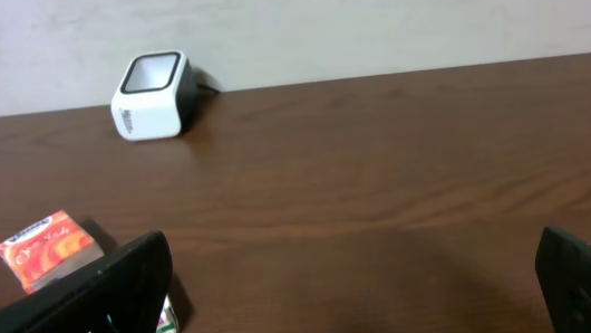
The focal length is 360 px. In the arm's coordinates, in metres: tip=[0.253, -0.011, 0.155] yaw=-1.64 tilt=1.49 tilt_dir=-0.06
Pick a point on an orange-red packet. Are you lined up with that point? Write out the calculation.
Orange-red packet: at (51, 248)
Spot straight below the gripper: below the picture
Error right in the picture ≈ -0.258 m
Error up in the picture ≈ 0.136 m
Picture right, in the arm's axes = (cos(yaw), sin(yaw)) = (cos(-1.64), sin(-1.64)) = (-0.069, -0.998)
Picture up, in the arm's axes = (-sin(yaw), cos(yaw)) = (0.998, -0.069)
Move = error right × picture right + error up × picture up = -0.258 × (-0.069, -0.998) + 0.136 × (0.998, -0.069) = (0.154, 0.248) m
Goal = tip + move = (0.253, -0.011) + (0.154, 0.248) = (0.407, 0.237) m
Length of the move = √(0.154² + 0.248²) = 0.292 m
Lined up (within 0.02 m)? 0.292 ≥ 0.02, so no
